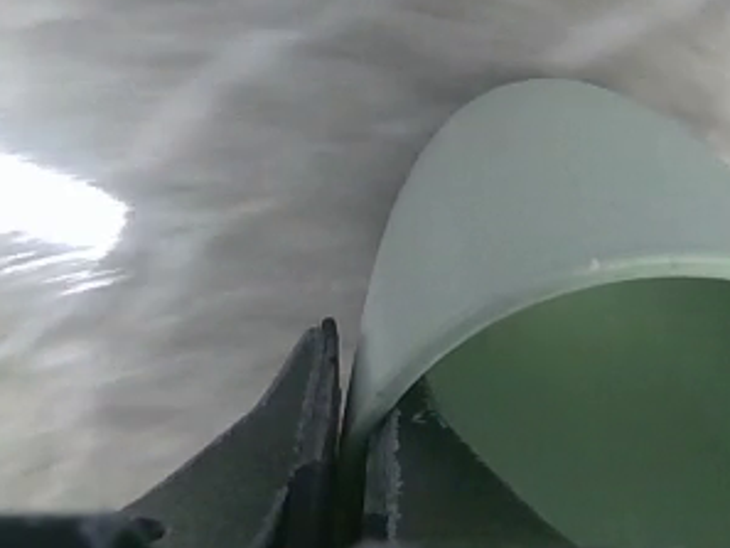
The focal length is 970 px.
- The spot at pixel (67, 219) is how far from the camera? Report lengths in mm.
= 224
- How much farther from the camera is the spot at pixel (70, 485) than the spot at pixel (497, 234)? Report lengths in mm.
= 135
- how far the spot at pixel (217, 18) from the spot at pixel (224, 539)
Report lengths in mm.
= 160
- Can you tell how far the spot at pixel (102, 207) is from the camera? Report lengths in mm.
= 224
